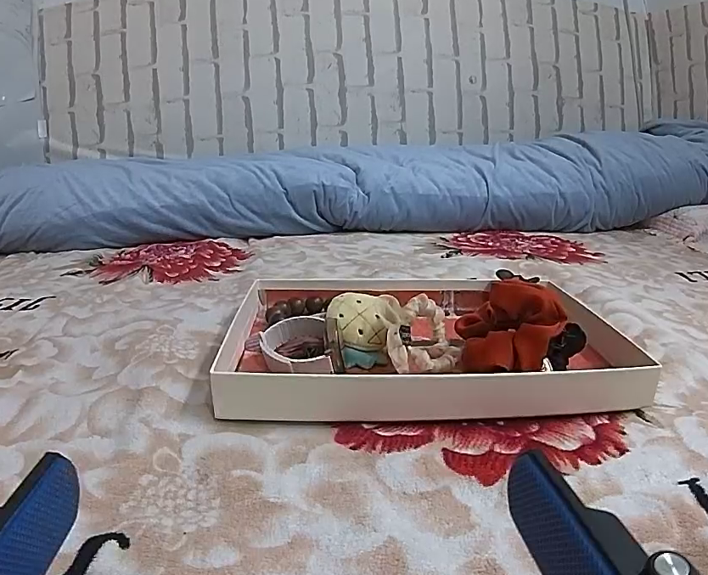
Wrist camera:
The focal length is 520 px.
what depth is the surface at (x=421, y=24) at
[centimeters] 129.5 centimeters
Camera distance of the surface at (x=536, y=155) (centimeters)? 108.2 centimeters
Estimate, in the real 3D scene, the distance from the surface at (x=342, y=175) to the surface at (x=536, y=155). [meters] 0.445 meters
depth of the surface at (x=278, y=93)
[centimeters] 129.6 centimeters
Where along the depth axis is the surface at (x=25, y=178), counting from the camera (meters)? 0.911 meters
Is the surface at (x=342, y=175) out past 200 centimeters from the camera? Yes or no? no
